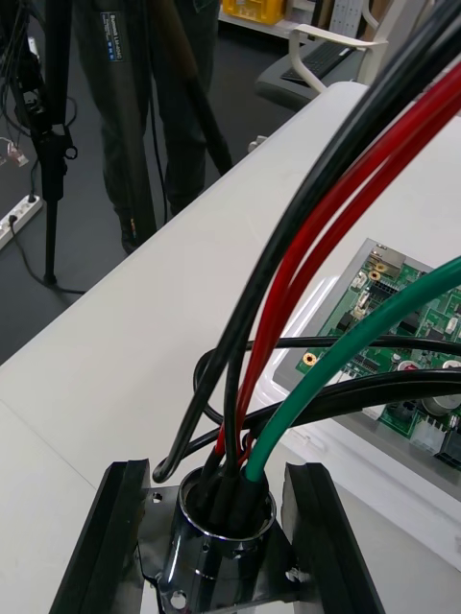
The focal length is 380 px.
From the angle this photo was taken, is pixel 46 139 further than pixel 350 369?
Yes

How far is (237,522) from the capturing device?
3.49 inches

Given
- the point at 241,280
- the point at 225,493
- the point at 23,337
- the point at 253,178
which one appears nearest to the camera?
the point at 225,493

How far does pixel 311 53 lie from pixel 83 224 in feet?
3.78

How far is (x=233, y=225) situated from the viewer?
0.56 m

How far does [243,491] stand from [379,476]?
21.9 centimetres

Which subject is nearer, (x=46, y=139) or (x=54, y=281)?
(x=46, y=139)

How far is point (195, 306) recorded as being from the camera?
47.1cm

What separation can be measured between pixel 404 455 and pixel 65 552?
285 mm

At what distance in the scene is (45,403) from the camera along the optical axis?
0.39m

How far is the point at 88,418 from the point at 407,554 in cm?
31.6

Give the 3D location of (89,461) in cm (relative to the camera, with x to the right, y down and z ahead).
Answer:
(-13.1, 15.0, 35.7)

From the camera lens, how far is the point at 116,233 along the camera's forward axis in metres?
1.59

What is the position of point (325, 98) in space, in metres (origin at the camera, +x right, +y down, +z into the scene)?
(0.209, -0.443, 0.798)

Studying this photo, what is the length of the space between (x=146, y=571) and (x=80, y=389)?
1.117ft

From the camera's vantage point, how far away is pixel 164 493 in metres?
0.11

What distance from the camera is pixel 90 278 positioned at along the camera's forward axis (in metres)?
1.45

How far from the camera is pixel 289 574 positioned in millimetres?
87

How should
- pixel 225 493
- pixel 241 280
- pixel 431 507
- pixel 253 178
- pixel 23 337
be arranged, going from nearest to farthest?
pixel 225 493 → pixel 431 507 → pixel 241 280 → pixel 253 178 → pixel 23 337

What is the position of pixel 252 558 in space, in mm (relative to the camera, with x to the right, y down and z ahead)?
(6, 60, 88)

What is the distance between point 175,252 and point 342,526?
47.1 cm

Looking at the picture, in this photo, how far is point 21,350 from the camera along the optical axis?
0.43m

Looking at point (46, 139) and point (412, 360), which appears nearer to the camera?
point (412, 360)
